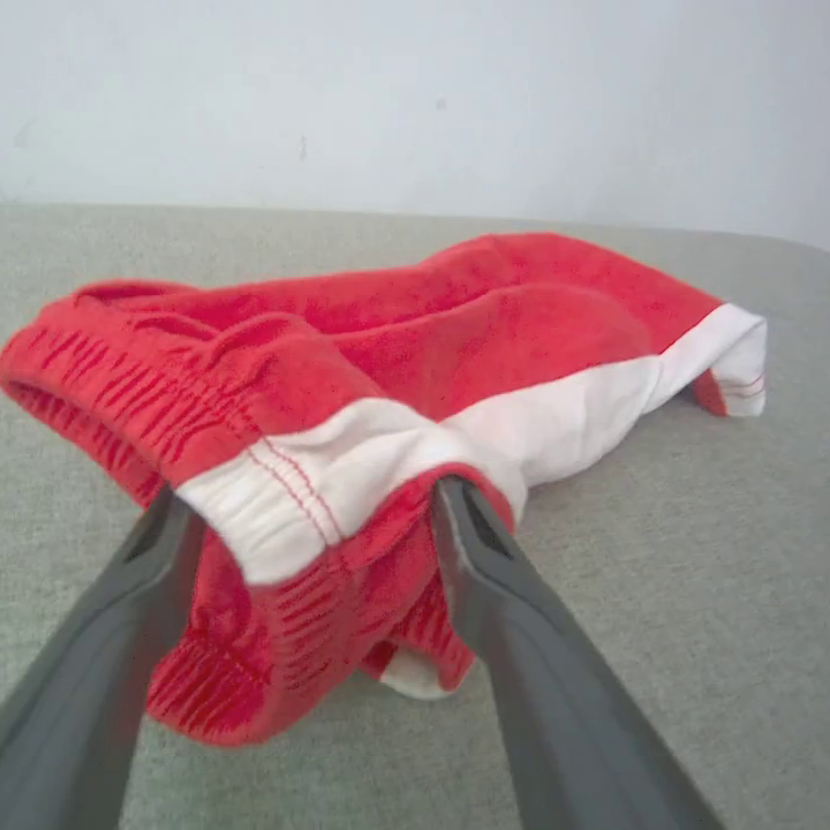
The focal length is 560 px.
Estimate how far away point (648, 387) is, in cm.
22.5
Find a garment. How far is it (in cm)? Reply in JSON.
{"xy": [289, 395], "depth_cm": 10.5}
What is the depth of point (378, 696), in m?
0.152
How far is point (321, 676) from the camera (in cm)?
11.1
